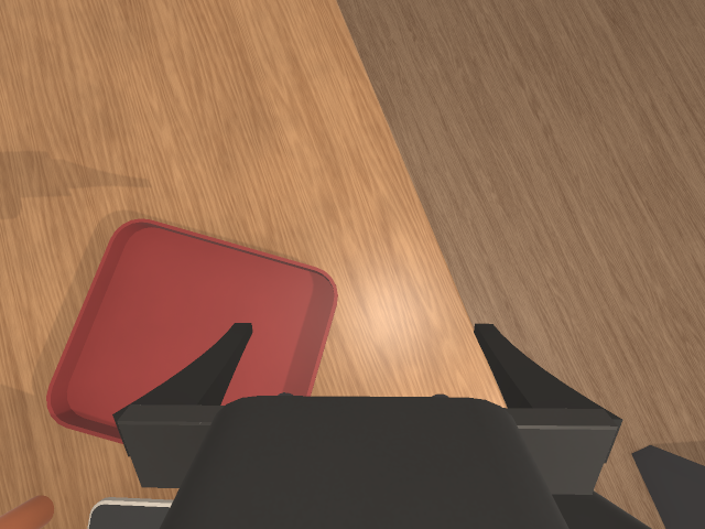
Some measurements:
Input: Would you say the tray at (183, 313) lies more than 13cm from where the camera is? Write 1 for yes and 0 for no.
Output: 1
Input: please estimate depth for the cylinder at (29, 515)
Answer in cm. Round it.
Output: 25cm
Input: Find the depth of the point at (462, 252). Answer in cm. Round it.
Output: 116cm
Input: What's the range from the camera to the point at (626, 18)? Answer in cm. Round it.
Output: 134cm
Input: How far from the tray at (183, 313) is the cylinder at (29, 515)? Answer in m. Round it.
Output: 0.17m
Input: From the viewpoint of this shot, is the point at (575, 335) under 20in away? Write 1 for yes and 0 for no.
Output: 0
